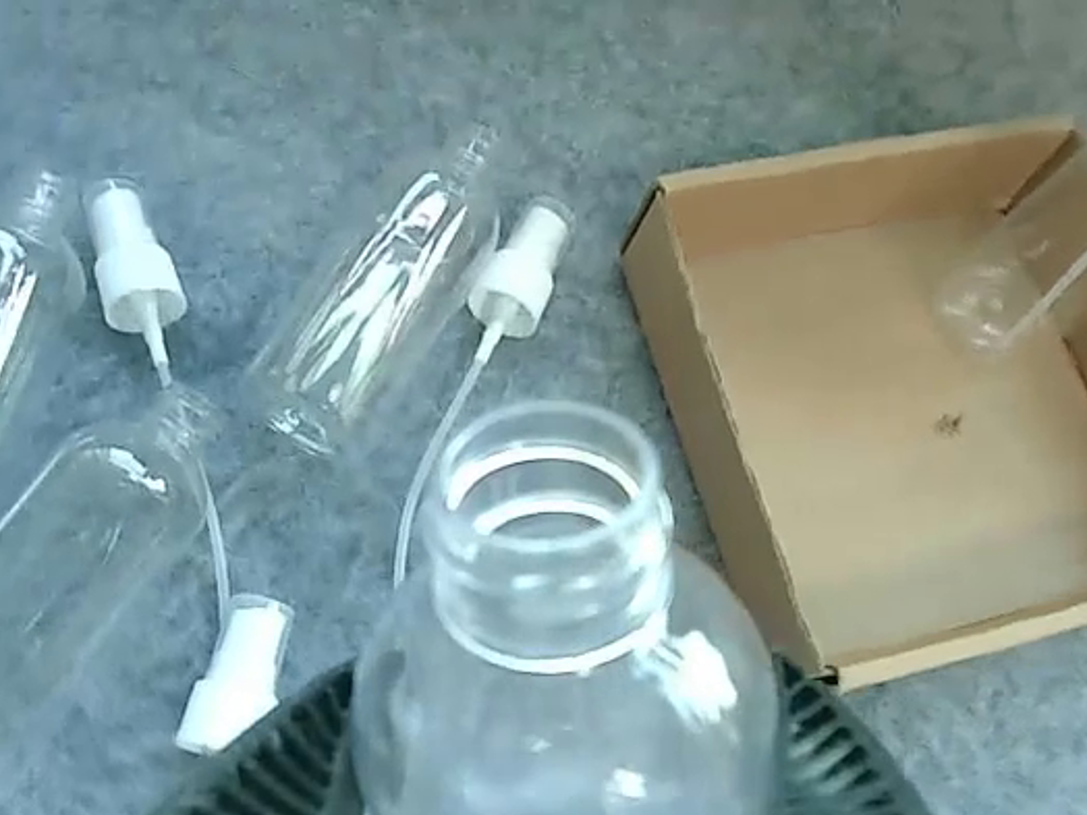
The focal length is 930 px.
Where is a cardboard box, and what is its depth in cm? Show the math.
Pixel: (845, 434)
Edges: (865, 141), (952, 663)
Span in the image = √((952 - 865)² + (663 - 141)²) = 529 px
Actual span ≈ 15.9 cm
Depth = focal length × actual span / span in the image = 930 × 15.9 / 529 = 28.0 cm
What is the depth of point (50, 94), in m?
0.303
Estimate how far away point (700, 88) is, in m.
0.341
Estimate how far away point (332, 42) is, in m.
0.325
